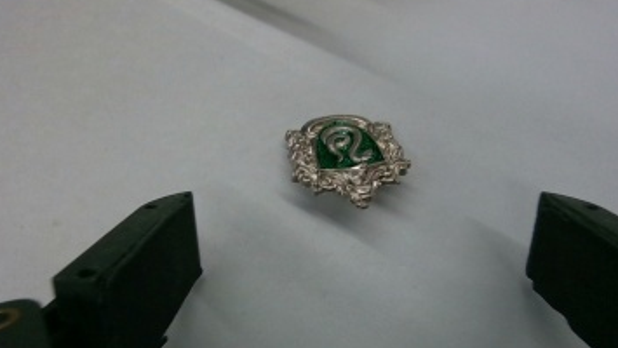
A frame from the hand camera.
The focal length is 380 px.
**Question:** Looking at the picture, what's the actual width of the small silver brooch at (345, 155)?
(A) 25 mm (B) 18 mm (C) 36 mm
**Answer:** (C)

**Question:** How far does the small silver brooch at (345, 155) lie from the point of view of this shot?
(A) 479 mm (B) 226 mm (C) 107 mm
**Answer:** (C)

